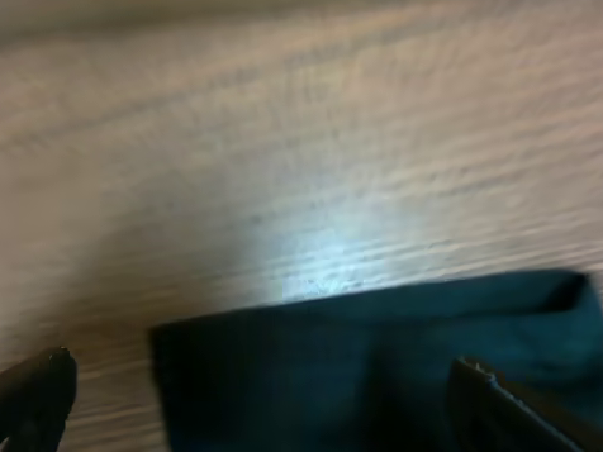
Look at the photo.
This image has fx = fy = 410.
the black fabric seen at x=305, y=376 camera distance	0.134 metres
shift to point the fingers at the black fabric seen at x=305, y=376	Right: 0.015 metres; down: 0.032 metres
